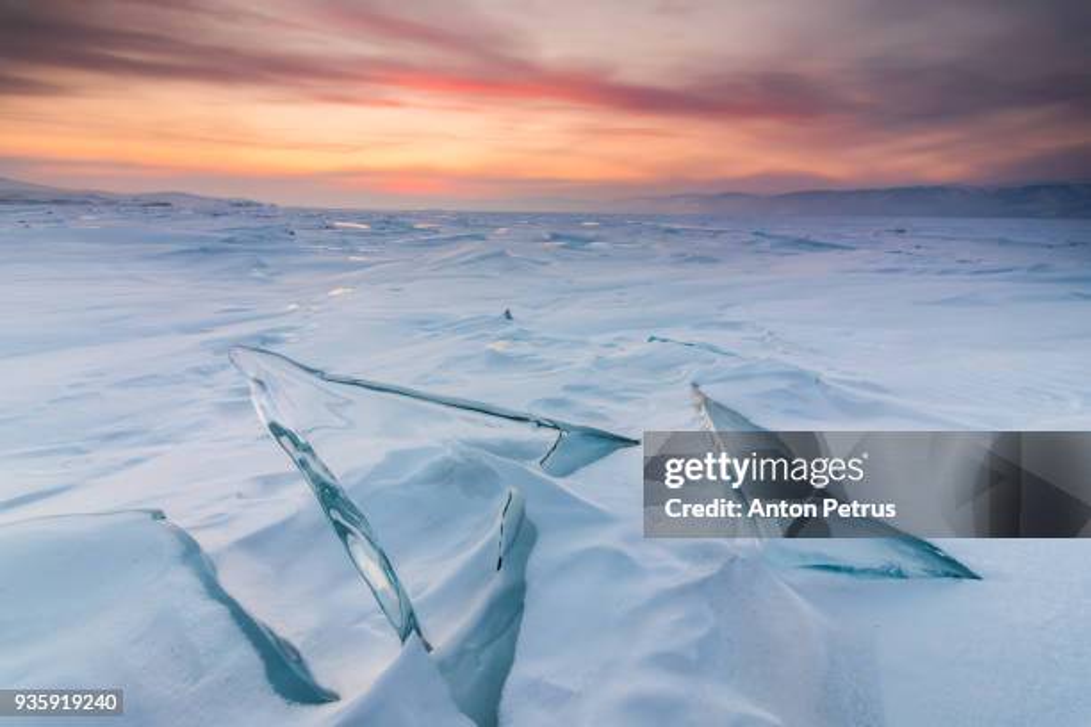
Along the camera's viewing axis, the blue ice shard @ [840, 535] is 186 centimetres out.
